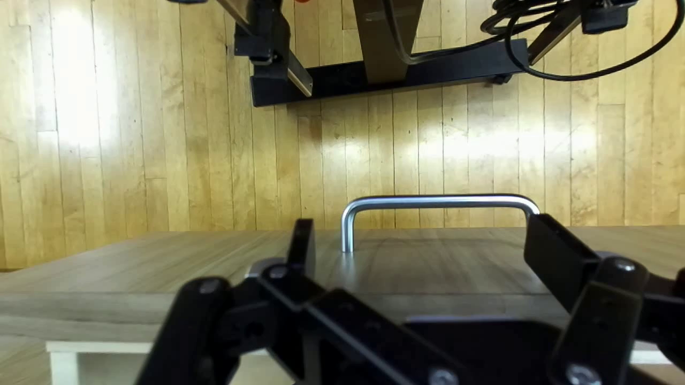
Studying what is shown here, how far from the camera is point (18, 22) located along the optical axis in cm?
102.0

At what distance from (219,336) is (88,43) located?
1.173 m

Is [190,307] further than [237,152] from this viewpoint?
No

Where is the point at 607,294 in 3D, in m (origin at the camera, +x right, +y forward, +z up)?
(0.062, 0.093, -0.025)

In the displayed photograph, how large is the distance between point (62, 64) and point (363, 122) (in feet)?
2.607

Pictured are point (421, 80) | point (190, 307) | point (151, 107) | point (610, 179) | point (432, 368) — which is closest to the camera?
point (432, 368)

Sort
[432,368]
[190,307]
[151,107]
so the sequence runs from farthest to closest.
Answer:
[151,107] > [190,307] > [432,368]

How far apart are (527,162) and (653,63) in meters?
0.346

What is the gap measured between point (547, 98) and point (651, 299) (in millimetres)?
918

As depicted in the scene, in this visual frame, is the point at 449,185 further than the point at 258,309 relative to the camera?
Yes

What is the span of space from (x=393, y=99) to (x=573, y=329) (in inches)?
35.23

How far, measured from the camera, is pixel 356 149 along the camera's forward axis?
953mm

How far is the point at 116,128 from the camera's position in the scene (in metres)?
1.005

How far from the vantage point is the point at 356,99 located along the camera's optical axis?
946 millimetres

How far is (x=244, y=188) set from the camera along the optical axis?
982 millimetres

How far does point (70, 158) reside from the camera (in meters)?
1.022

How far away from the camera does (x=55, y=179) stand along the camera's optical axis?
1.029 meters

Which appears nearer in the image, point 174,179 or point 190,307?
point 190,307

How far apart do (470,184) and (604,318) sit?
88.4 cm

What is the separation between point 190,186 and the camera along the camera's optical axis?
99.5cm

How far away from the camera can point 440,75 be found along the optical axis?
844mm

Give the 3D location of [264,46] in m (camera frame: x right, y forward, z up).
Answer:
(-0.048, 0.232, 0.084)

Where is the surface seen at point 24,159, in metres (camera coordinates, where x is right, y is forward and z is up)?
(-0.851, 1.035, 0.077)
